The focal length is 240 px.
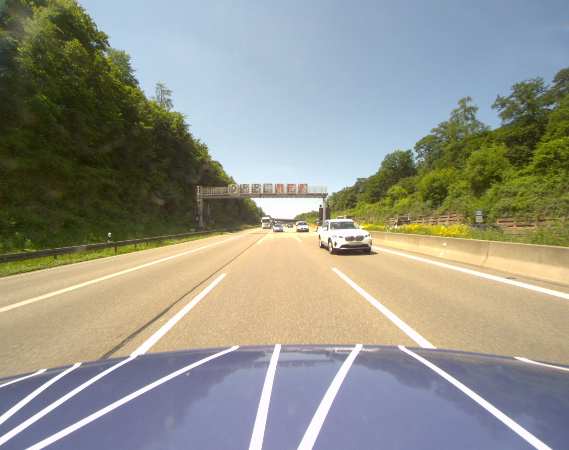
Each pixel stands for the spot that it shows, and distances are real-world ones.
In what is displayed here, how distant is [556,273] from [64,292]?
471 inches

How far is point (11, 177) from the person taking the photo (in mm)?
15963

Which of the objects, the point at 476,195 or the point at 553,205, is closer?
the point at 553,205

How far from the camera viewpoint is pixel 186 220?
1488 inches

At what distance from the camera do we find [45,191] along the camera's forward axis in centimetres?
2049

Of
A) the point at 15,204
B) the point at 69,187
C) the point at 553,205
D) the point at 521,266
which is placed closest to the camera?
the point at 521,266

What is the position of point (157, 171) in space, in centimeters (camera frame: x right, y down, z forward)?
(-1950, -817, 3599)

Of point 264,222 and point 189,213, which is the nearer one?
point 189,213

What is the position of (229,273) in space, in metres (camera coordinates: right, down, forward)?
(-1.93, 1.67, 8.25)

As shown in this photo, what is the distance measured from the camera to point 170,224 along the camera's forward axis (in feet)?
104

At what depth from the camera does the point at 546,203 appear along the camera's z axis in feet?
89.5

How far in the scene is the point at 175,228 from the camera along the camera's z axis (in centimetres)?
3083

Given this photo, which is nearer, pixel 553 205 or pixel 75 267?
pixel 75 267

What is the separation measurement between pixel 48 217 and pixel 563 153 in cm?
4750

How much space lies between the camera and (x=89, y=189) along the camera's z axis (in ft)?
72.1

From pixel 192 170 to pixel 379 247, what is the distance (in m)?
42.8

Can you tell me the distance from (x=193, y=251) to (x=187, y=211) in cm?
3184

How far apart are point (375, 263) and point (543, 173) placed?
34244 mm

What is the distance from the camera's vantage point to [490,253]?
7132 mm

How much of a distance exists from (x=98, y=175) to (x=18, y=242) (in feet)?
42.1

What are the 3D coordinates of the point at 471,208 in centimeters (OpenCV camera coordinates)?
(2870, -247, 3770)

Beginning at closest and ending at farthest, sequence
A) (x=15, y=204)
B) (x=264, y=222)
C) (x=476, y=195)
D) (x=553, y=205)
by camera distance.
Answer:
(x=15, y=204)
(x=553, y=205)
(x=476, y=195)
(x=264, y=222)

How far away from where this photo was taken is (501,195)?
3333 cm
